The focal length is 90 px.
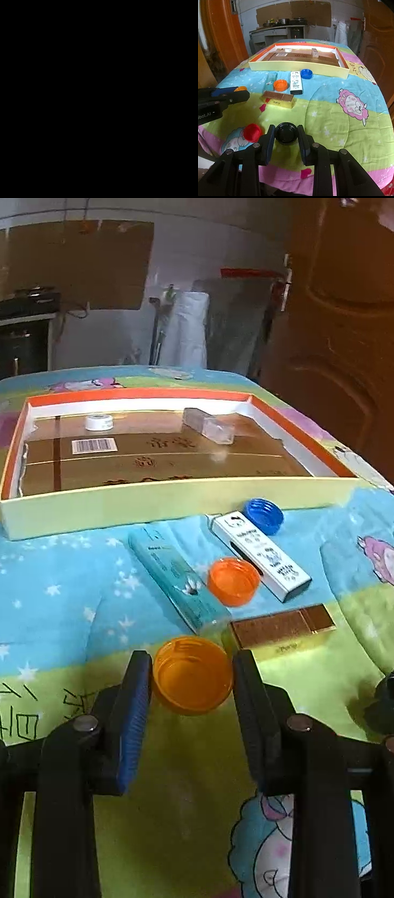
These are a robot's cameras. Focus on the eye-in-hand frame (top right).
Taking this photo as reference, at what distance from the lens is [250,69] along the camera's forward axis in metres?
0.29

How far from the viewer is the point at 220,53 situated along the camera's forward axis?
24.1cm

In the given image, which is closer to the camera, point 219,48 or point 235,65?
point 219,48

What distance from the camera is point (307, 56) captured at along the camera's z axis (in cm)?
32.1

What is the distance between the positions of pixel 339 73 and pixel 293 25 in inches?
64.98

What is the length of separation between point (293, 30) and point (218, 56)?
5.577ft

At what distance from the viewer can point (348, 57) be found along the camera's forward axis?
35.6 cm

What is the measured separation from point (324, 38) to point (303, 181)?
2.30m

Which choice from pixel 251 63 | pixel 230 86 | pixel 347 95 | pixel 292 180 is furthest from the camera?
pixel 251 63

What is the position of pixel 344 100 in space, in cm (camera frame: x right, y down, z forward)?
(10.1, 0.5, 17.6)

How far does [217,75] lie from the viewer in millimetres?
250

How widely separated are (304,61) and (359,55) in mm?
1063

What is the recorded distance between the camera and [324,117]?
5.97 inches

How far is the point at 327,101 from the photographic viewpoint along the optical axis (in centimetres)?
17.4

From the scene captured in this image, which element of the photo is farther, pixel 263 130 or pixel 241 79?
pixel 241 79

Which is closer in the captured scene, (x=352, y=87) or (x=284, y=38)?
(x=352, y=87)

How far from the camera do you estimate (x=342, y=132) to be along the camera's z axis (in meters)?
0.13

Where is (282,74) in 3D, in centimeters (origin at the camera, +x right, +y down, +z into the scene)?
(-3.5, -6.3, 24.6)

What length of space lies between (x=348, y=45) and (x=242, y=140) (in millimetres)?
1918

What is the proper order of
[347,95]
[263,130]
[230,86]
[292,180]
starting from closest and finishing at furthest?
1. [292,180]
2. [263,130]
3. [347,95]
4. [230,86]

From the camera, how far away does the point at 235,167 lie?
1.75 inches

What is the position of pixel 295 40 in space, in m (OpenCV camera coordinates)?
(0.009, -0.417, 0.585)

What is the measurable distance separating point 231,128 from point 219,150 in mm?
50
